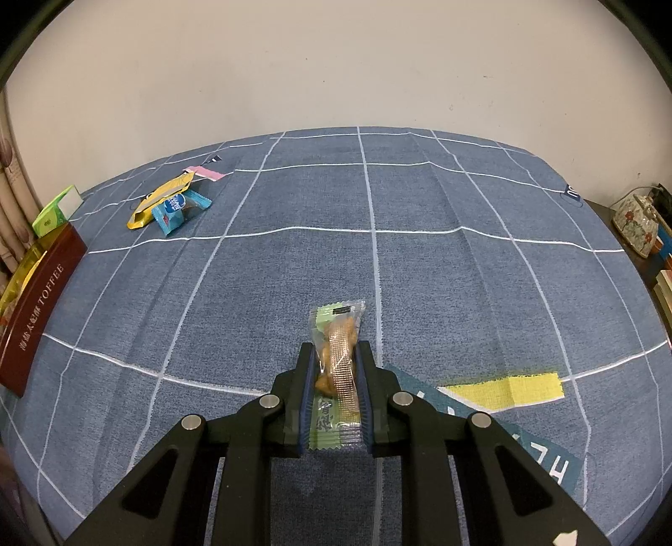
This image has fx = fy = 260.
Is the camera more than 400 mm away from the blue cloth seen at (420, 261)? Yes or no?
No.

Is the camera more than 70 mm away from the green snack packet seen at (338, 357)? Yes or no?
Yes.

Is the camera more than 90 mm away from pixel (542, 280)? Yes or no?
Yes.

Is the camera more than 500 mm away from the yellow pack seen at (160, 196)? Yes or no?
No.

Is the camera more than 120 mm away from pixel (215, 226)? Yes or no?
Yes.

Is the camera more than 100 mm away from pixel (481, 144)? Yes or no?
Yes.

